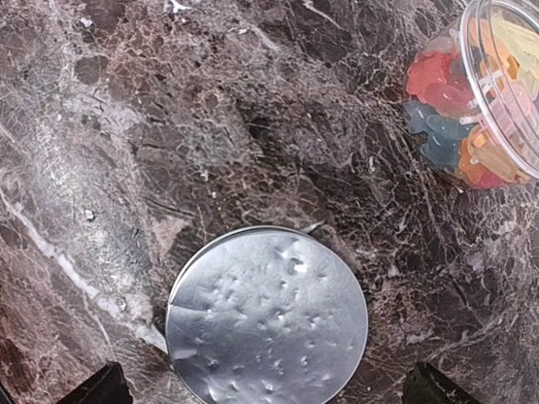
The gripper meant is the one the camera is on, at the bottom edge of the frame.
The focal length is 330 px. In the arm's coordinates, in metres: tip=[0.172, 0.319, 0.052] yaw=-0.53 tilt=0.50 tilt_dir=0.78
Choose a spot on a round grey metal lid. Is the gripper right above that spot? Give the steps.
Round grey metal lid: at (267, 313)
Where the gripper would land: (256, 352)
Error right in the picture ≈ 0.004 m
Error up in the picture ≈ 0.016 m
Picture right, in the arm's axes = (cos(yaw), sin(yaw)) = (cos(-0.53), sin(-0.53)) = (0.863, -0.506)
Picture up, in the arm's axes = (-sin(yaw), cos(yaw)) = (0.506, 0.863)
Move = error right * picture right + error up * picture up = 0.004 * (0.863, -0.506) + 0.016 * (0.506, 0.863) = (0.012, 0.012) m
Target = tip + move = (0.172, 0.319) + (0.012, 0.012) = (0.184, 0.331) m
Length of the move = sqrt(0.012^2 + 0.012^2) = 0.017 m
Lined up (within 0.02 m)? 0.017 < 0.02, so yes
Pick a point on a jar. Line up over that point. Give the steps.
Jar: at (495, 85)
Where the gripper would land: (256, 352)
Error right in the picture ≈ 0.090 m
Error up in the picture ≈ 0.104 m
Picture right, in the arm's axes = (cos(yaw), sin(yaw)) = (cos(-0.53), sin(-0.53)) = (0.863, -0.506)
Picture up, in the arm's axes = (-sin(yaw), cos(yaw)) = (0.506, 0.863)
Move = error right * picture right + error up * picture up = 0.090 * (0.863, -0.506) + 0.104 * (0.506, 0.863) = (0.130, 0.044) m
Target = tip + move = (0.172, 0.319) + (0.130, 0.044) = (0.302, 0.363) m
Length of the move = sqrt(0.130^2 + 0.044^2) = 0.137 m
Lined up before moving (within 0.02 m)? 0.137 >= 0.02, so no
